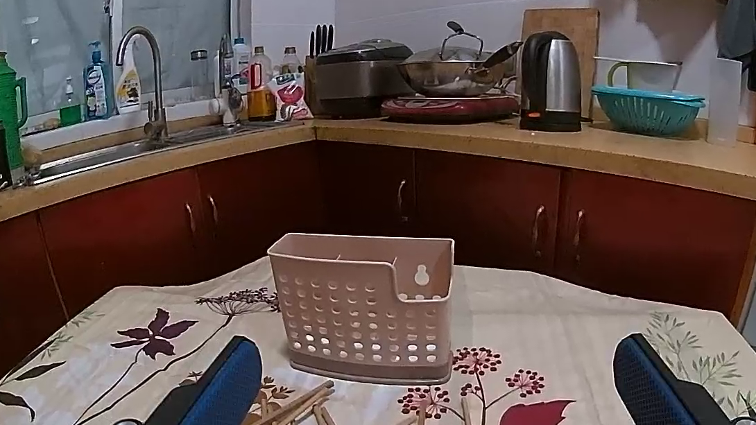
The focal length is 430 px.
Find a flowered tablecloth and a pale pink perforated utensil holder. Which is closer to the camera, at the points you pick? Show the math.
Flowered tablecloth: at (578, 328), depth ≈ 53.0 cm
Pale pink perforated utensil holder: at (363, 311), depth ≈ 41.3 cm
Comparison: 41.3 < 53.0
Closer to the camera: pale pink perforated utensil holder
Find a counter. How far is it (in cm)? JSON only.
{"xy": [508, 141], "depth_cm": 81.3}
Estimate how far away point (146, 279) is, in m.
0.816
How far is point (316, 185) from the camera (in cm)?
121.2
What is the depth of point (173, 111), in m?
1.281
